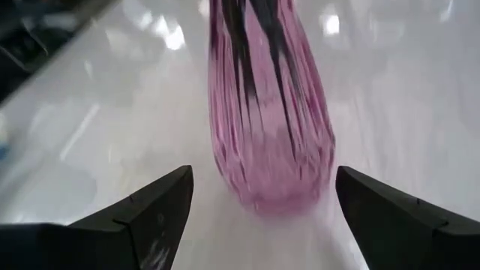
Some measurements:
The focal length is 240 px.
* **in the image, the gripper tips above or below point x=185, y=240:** above
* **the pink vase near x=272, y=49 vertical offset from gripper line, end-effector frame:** up by 5.3 cm
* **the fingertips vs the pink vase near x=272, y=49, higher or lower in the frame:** lower
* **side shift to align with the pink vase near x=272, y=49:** right by 0.4 cm
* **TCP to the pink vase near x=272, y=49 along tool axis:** 2.7 cm
